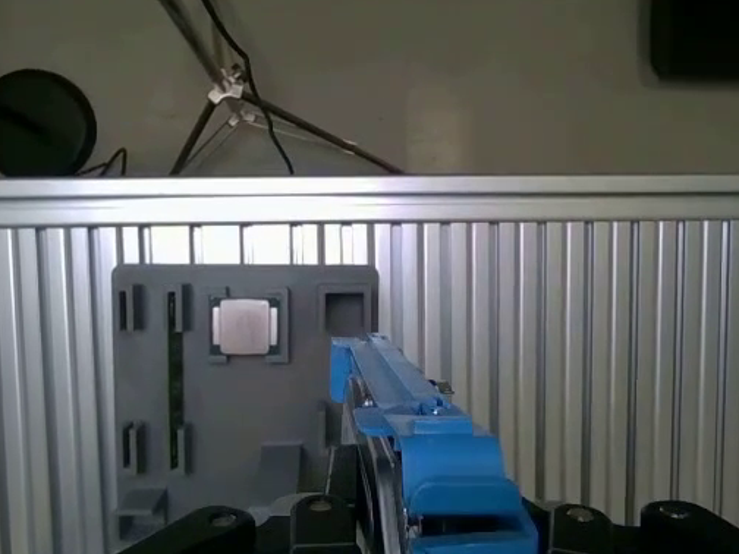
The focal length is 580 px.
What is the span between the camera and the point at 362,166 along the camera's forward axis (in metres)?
1.273

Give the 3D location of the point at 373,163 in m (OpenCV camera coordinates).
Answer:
(0.007, -0.248, 1.279)

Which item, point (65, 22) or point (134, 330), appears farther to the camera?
point (65, 22)

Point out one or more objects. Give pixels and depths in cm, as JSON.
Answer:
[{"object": "disk", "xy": [389, 525], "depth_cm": 11.2}, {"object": "small silver chip", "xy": [244, 327], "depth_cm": 44.0}]

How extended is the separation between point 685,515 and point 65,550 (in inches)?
19.36

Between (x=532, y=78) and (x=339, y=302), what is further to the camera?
(x=532, y=78)

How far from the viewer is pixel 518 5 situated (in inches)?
52.82

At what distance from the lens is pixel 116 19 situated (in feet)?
4.159

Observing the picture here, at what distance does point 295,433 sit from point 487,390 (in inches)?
6.31

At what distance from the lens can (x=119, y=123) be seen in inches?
49.91

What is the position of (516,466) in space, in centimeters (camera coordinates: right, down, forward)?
(12.3, 15.8, 48.2)

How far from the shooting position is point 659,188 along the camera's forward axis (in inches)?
19.24

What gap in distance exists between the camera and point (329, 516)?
10.1 centimetres

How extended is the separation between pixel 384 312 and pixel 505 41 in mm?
1077

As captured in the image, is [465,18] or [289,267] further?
[465,18]

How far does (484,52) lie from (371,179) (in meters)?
1.004

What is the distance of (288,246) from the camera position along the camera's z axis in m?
0.462

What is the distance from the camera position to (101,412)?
0.454 metres
